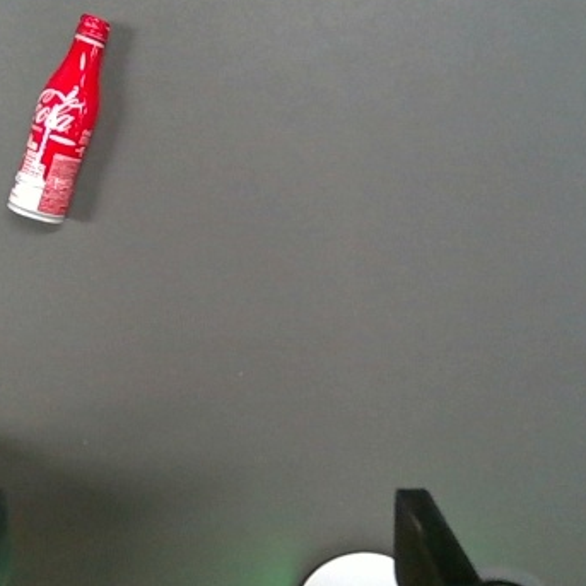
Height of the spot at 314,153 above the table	0.000m
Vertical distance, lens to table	0.656m
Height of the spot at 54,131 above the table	0.053m
